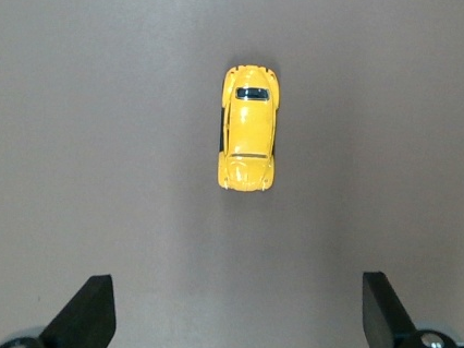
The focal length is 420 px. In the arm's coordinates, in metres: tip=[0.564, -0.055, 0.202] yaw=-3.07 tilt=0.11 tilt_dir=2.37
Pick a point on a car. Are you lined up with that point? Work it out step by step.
Car: at (247, 128)
Where the gripper would land: (236, 155)
Offset right in the picture ~ 0.010 m
Offset up in the picture ~ 0.022 m
Picture right, in the arm's axes = (cos(yaw), sin(yaw)) = (cos(-3.07), sin(-3.07)) = (-0.997, -0.072)
Picture up, in the arm's axes = (-sin(yaw), cos(yaw)) = (0.072, -0.997)
Move = offset right * picture right + offset up * picture up = 0.010 * (-0.997, -0.072) + 0.022 * (0.072, -0.997) = (-0.008, -0.023) m
New position = tip + move = (0.564, -0.055) + (-0.008, -0.023) = (0.556, -0.078) m
Distance to move = sqrt((-0.008)**2 + (-0.023)**2) = 0.024 m
Lined up (within 0.02 m)? 0.024 >= 0.02, so no
